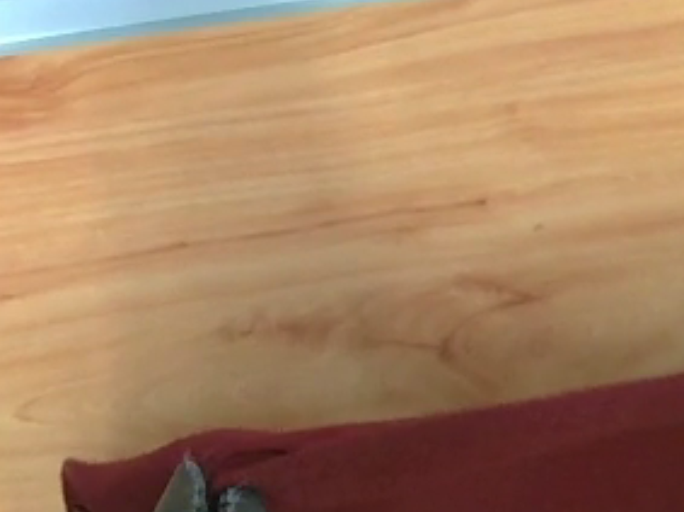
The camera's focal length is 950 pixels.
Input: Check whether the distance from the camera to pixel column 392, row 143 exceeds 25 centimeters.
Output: yes
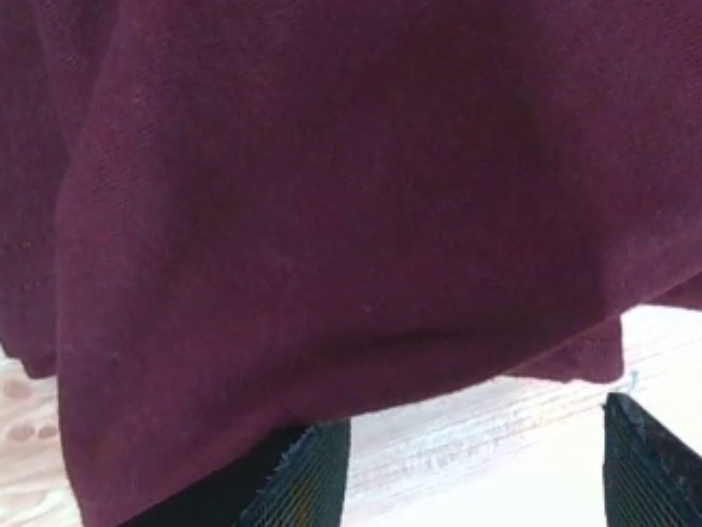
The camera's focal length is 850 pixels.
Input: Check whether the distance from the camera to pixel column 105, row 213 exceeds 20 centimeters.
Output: no
